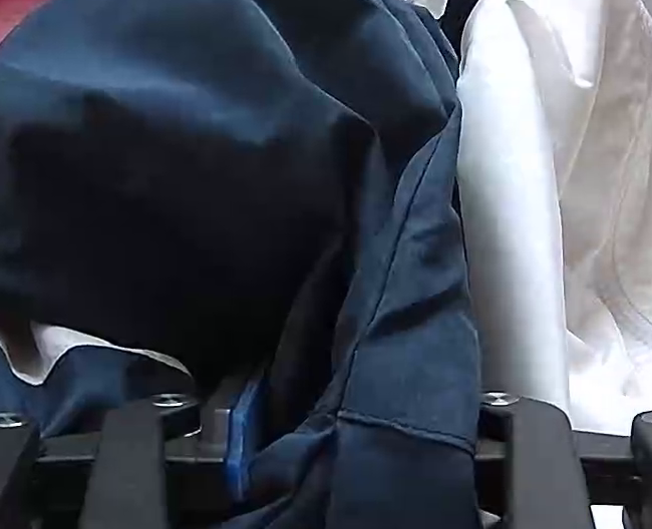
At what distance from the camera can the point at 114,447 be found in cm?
9.0

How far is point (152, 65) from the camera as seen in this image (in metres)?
0.133

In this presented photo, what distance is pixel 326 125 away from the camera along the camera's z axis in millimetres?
131

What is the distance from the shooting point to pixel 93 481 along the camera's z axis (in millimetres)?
82

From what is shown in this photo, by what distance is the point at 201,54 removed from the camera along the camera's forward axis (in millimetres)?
132

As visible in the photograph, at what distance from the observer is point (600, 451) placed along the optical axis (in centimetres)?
9.3

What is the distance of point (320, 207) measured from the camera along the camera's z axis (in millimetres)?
131
